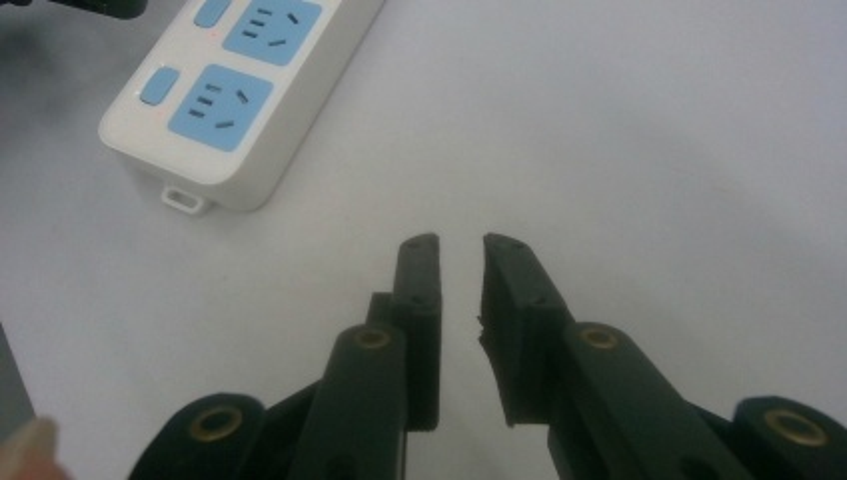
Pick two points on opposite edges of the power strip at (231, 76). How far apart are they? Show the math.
Real span: about 7.4 cm
Opposite edges: (162, 36), (310, 123)
Span in the image = sqrt((310 - 162)^2 + (123 - 36)^2) = 172 px
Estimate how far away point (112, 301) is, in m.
0.182
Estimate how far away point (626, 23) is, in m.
0.200
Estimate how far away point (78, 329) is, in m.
0.180
